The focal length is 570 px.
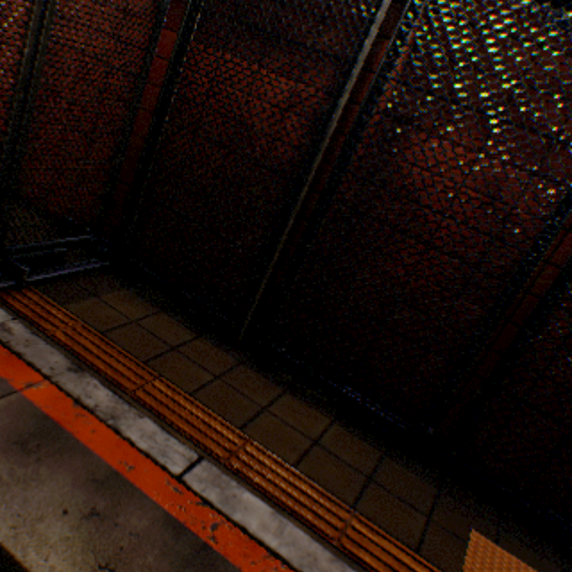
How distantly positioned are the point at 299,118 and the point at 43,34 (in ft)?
4.93

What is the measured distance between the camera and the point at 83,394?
278 cm

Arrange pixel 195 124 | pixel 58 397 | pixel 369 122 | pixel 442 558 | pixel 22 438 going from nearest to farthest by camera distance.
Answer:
pixel 22 438
pixel 58 397
pixel 442 558
pixel 369 122
pixel 195 124

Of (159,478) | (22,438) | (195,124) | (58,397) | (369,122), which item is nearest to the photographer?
(22,438)

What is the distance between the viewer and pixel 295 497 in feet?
9.12

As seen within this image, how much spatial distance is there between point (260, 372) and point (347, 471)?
2.92 ft

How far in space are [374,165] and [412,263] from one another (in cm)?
67

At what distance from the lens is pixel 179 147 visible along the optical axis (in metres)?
3.78

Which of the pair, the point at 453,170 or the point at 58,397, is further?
the point at 453,170

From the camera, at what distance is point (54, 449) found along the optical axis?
2378 millimetres

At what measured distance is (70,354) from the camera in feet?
9.97

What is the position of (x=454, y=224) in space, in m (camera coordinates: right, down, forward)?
(0.85, -0.32, 3.25)

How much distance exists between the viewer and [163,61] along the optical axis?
13.2 ft

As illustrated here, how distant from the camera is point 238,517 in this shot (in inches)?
98.8

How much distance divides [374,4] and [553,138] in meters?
1.14

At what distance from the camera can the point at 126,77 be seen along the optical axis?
378cm

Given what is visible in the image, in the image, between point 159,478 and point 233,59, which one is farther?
point 233,59

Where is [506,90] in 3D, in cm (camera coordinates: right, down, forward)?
(111, -102, 331)

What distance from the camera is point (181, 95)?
401 centimetres

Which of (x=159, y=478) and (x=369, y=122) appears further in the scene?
(x=369, y=122)

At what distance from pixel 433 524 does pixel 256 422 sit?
1.05 m

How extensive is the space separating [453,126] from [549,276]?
97cm

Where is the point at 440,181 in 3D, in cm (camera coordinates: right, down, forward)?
(78, -54, 324)
